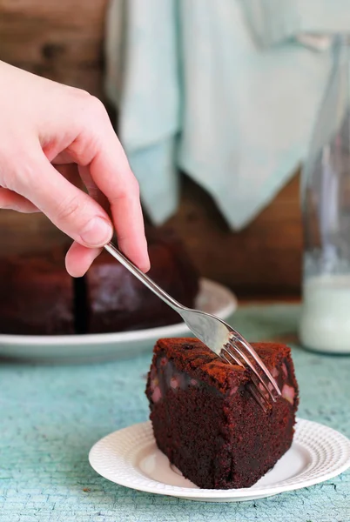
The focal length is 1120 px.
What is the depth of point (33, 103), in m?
0.51
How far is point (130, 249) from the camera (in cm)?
57.0
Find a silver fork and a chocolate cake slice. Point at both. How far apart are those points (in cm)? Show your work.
Silver fork: pixel (214, 335), depth: about 54.9 cm
Chocolate cake slice: pixel (219, 413), depth: about 53.1 cm
Difference across the image: about 3.6 cm
Depth difference = 54.9 - 53.1 = 1.8 cm
Straight-line distance = sqrt(difference across the image^2 + depth difference^2) = sqrt(3.6^2 + 1.8^2) = 4.0 cm
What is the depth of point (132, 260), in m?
0.57
